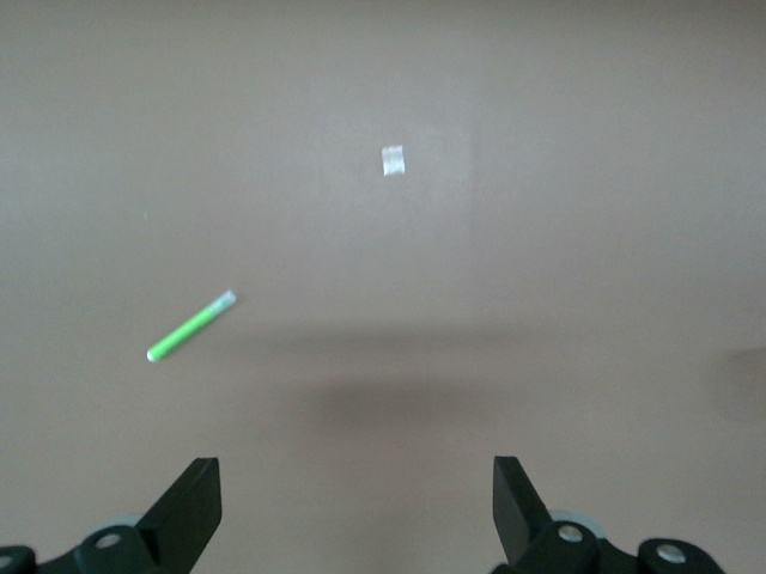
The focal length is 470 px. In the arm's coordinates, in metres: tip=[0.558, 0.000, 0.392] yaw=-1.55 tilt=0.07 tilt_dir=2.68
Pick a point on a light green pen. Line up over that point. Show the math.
Light green pen: at (228, 299)
Where the gripper would land: (388, 294)
Error right in the picture ≈ -0.195 m
Error up in the picture ≈ -0.002 m
Picture right, in the arm's axes = (cos(yaw), sin(yaw)) = (cos(-1.55), sin(-1.55)) = (0.021, -1.000)
Picture up, in the arm's axes = (-sin(yaw), cos(yaw)) = (1.000, 0.021)
Move = error right * picture right + error up * picture up = -0.195 * (0.021, -1.000) + (-0.002) * (1.000, 0.021) = (-0.006, 0.195) m
New position = tip + move = (0.558, 0.000) + (-0.006, 0.195) = (0.552, 0.195) m
Distance to move = sqrt((-0.006)^2 + 0.195^2) = 0.195 m
Lined up to begin with (within 0.02 m)? 0.195 >= 0.02, so no
